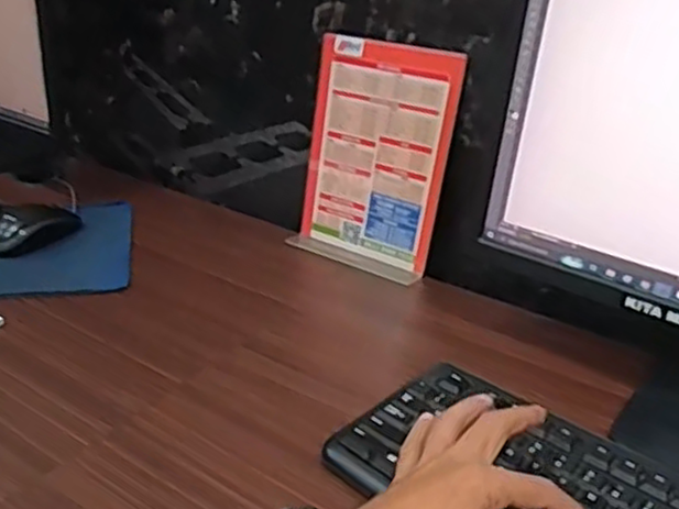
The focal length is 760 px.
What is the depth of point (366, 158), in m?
0.73
